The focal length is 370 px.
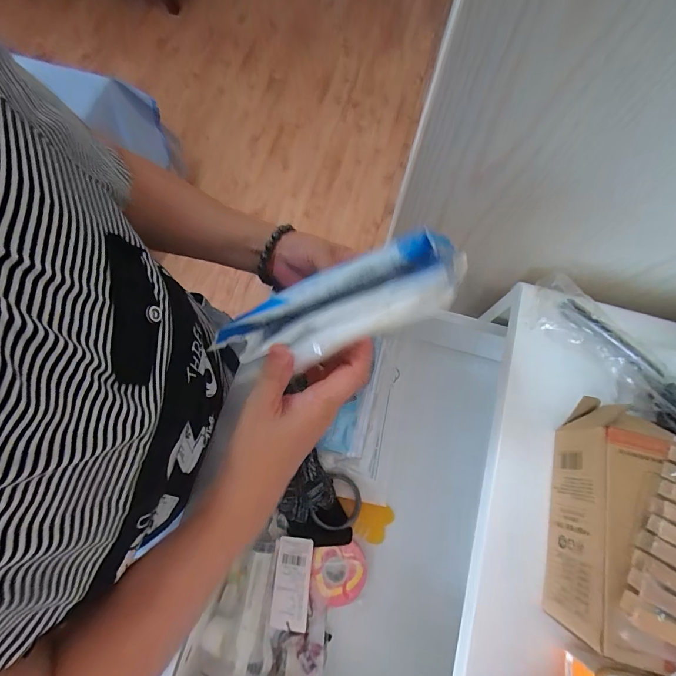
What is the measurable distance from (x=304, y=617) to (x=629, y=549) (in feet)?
1.20

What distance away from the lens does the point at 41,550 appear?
20.2 centimetres

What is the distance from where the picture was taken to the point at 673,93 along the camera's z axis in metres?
0.24

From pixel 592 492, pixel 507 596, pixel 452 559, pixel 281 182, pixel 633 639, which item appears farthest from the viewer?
pixel 281 182

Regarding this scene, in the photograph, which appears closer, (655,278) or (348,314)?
(348,314)

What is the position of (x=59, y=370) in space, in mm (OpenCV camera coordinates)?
(-160, 18, 210)

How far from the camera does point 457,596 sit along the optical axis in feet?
1.58

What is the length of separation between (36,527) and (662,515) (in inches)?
16.53

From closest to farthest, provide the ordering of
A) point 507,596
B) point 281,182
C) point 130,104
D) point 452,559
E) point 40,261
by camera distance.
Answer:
point 40,261, point 507,596, point 452,559, point 130,104, point 281,182

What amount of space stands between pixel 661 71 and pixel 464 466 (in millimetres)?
451

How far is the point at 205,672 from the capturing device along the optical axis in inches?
17.14

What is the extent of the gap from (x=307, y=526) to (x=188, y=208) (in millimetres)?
416

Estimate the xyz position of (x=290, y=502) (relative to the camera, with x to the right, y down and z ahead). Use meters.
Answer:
(-0.059, 0.207, 0.460)

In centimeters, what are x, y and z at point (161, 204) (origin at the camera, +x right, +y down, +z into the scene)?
(-19.2, -14.6, 40.0)

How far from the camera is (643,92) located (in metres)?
0.24

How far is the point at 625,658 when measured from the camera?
0.844ft

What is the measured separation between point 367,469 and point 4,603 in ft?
1.27

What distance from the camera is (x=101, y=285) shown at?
0.780 feet

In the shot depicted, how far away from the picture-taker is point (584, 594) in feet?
0.95

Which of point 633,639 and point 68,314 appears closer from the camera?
point 68,314

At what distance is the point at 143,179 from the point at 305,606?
535mm

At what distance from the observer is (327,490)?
18.36 inches

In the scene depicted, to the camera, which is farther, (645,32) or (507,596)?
(507,596)
